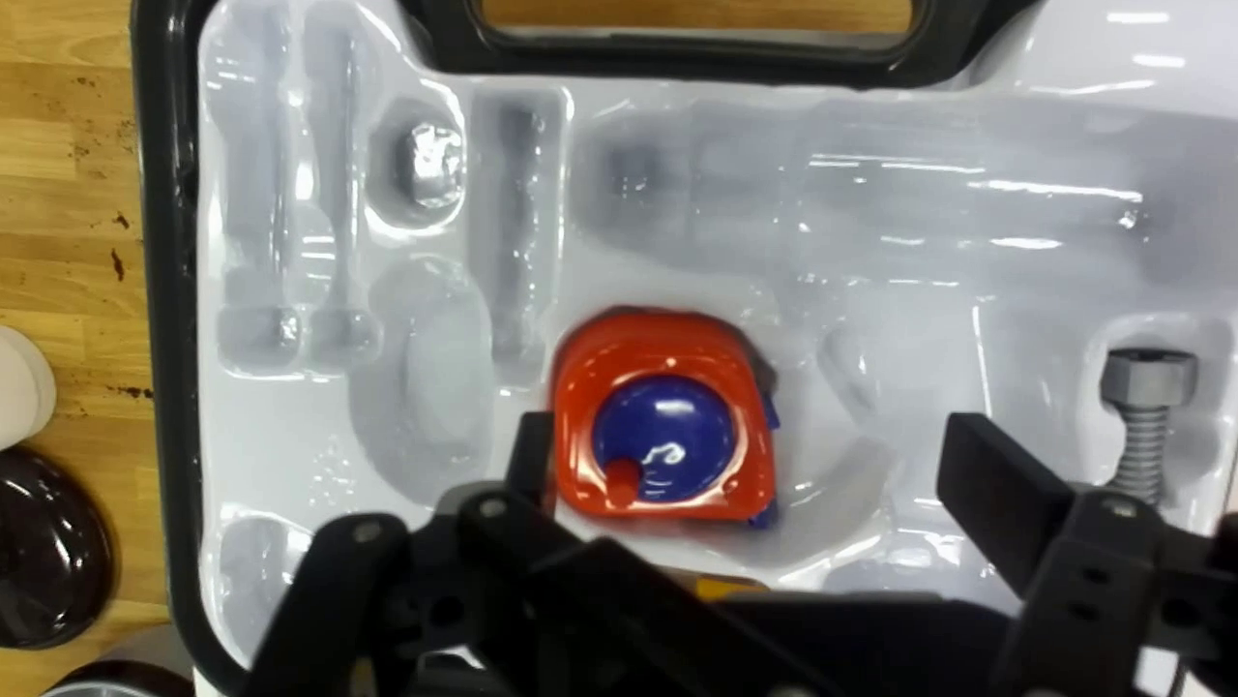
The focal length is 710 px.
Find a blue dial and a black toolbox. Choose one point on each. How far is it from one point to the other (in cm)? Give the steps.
Blue dial: pixel (663, 416), depth ≈ 17.2 cm
Black toolbox: pixel (160, 340), depth ≈ 20.3 cm
Difference across the image ≈ 14.3 cm
Depth difference = 20.3 - 17.2 = 3.1 cm
Straight-line distance = sqrt(difference across the image^2 + depth difference^2) = sqrt(14.3^2 + 3.1^2) = 14.6 cm
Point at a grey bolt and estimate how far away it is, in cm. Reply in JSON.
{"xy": [1147, 416], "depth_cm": 16.7}
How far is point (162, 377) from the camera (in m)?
0.205
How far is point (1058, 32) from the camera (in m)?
0.154
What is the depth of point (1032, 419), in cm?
18.3
